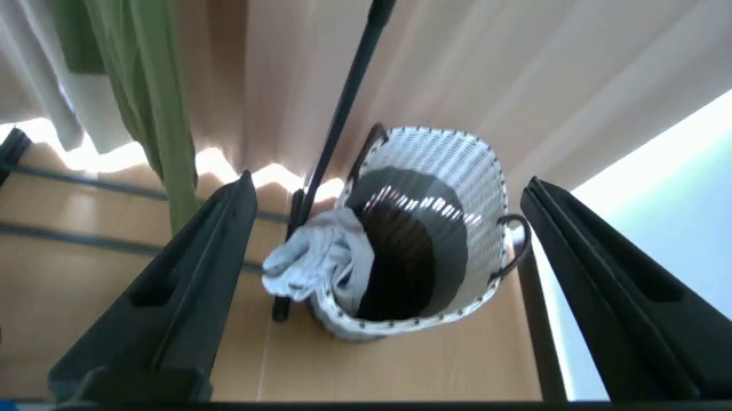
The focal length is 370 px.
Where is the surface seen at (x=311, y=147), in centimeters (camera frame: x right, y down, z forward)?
(-13.9, -15.5, 98.4)

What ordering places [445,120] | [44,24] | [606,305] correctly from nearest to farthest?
[606,305]
[44,24]
[445,120]

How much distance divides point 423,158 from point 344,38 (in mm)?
332

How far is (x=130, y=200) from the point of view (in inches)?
35.10

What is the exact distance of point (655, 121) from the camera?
82.4 cm

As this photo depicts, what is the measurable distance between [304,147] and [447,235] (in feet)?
1.44

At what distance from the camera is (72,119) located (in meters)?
0.86

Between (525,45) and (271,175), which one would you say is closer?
(525,45)

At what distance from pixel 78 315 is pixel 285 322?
43.1 centimetres

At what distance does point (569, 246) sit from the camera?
0.417 ft

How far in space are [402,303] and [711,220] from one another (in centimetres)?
69.6

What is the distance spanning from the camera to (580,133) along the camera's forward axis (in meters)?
0.89

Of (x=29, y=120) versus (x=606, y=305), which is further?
(x=29, y=120)

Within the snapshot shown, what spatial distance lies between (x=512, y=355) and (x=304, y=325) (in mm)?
613

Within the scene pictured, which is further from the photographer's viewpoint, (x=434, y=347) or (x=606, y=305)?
(x=434, y=347)

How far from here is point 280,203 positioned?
1.03 m

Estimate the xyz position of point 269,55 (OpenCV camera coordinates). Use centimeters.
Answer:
(-18.9, -30.2, 73.6)

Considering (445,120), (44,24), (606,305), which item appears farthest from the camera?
(445,120)

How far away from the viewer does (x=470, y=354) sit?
1.02 metres

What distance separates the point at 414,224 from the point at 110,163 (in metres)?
0.80

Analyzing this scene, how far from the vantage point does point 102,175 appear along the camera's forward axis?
0.90 meters

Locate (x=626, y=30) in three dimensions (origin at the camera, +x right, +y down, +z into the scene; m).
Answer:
(0.473, -0.318, 0.659)

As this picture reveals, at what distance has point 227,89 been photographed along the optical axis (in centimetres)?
80.1
